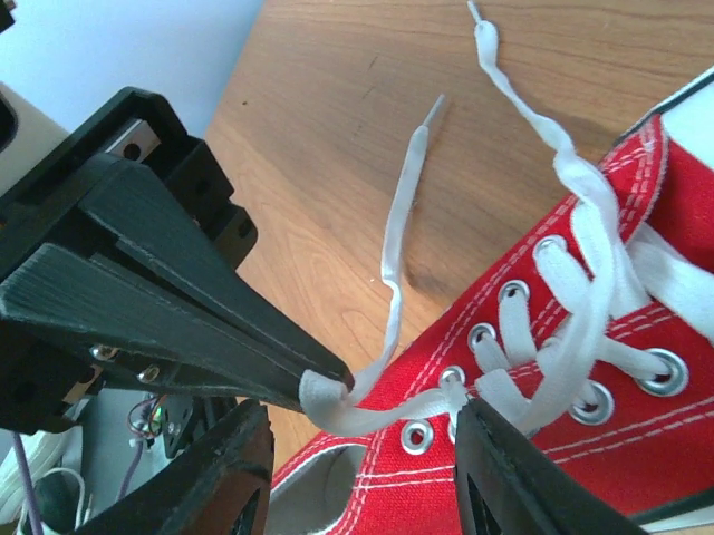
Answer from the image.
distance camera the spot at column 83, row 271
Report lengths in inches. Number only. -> 3.9
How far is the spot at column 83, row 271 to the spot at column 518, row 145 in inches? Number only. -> 6.9
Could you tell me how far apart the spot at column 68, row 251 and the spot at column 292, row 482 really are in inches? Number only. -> 4.6
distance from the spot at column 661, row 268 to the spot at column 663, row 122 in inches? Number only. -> 1.6
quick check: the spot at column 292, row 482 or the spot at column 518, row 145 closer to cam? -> spot at column 292, row 482
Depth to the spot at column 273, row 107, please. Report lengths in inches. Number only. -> 17.2
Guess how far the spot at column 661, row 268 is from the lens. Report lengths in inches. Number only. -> 3.9
